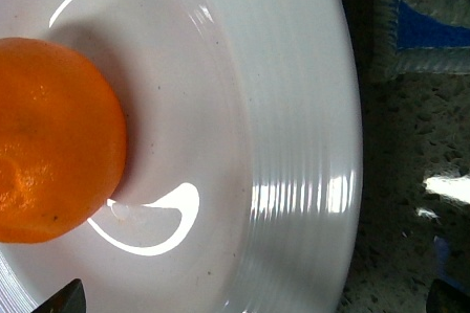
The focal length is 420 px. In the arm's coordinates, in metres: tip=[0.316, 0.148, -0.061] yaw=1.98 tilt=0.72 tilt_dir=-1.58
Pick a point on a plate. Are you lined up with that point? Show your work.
Plate: at (297, 244)
Spot straight below the gripper: (272, 274)
Error right in the image ≈ 0.007 m
Error up in the image ≈ 0.010 m
Image right, in the arm's axes = (cos(yaw), sin(yaw)) = (cos(1.98), sin(1.98)) = (-0.398, 0.917)
Image up, in the arm's axes = (-sin(yaw), cos(yaw)) = (-0.917, -0.398)
Move = error right * image right + error up * image up = 0.007 * (-0.398, 0.917) + 0.010 * (-0.917, -0.398) = (-0.012, 0.002) m
New position = tip + move = (0.316, 0.148) + (-0.012, 0.002) = (0.304, 0.150) m
Distance to move = sqrt((-0.012)^2 + 0.002^2) = 0.012 m
Lined up (within 0.02 m)? 0.012 < 0.02, so yes
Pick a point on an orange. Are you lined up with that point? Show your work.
Orange: at (20, 140)
Spot straight below the gripper: (272, 274)
Error right in the image ≈ -0.075 m
Error up in the image ≈ 0.030 m
Image right, in the arm's axes = (cos(yaw), sin(yaw)) = (cos(1.98), sin(1.98)) = (-0.398, 0.917)
Image up, in the arm's axes = (-sin(yaw), cos(yaw)) = (-0.917, -0.398)
Move = error right * image right + error up * image up = -0.075 * (-0.398, 0.917) + 0.030 * (-0.917, -0.398) = (0.002, -0.081) m
New position = tip + move = (0.316, 0.148) + (0.002, -0.081) = (0.318, 0.067) m
Distance to move = sqrt(0.002^2 + (-0.081)^2) = 0.081 m
Lined up (within 0.02 m)? 0.081 >= 0.02, so no
